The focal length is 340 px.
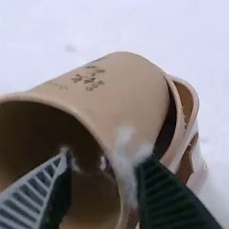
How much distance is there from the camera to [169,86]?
0.188m

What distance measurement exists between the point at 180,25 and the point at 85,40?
121mm

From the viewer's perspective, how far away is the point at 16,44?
0.473 metres

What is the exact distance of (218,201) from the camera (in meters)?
0.322

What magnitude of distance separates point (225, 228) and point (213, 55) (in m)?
0.180

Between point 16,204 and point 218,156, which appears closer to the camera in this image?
point 16,204

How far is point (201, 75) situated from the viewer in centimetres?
37.5

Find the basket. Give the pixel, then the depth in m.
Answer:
(189, 125), 0.191 m

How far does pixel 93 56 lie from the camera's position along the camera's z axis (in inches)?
16.77

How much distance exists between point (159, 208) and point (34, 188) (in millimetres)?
40

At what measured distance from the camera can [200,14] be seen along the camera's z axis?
1.326 feet

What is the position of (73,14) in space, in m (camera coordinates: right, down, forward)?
(-0.057, -0.140, 0.464)

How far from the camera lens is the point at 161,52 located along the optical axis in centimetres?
39.9

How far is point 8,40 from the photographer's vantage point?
48.1 cm

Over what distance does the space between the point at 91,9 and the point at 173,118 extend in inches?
12.36

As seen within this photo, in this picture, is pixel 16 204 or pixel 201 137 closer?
pixel 16 204

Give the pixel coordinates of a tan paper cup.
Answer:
(98, 102)

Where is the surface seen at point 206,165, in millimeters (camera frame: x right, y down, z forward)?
(88, 48, 335)

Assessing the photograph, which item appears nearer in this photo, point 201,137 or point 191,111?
point 191,111
